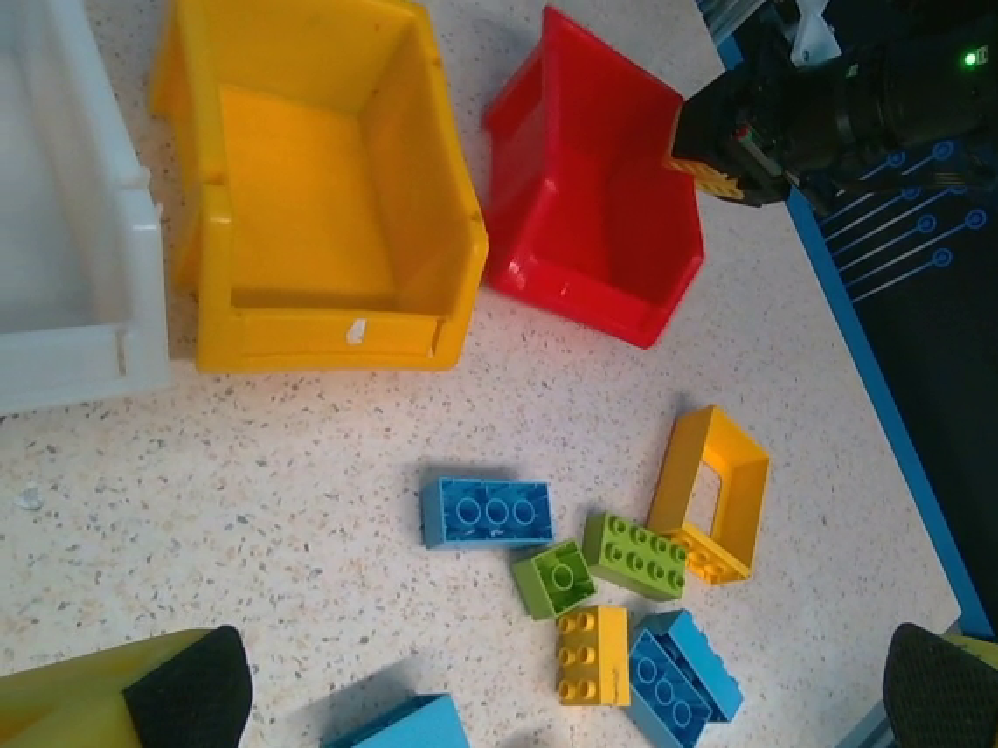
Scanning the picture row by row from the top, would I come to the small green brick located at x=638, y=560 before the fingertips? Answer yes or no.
yes
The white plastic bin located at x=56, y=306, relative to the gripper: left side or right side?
left
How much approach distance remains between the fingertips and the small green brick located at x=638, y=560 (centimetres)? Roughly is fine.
roughly 24 centimetres
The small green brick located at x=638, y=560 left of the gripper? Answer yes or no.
no
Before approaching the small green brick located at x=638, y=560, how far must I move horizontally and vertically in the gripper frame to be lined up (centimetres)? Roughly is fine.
right by 4 centimetres / down by 17 centimetres
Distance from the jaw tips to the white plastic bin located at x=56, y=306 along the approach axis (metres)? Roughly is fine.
roughly 0.19 metres
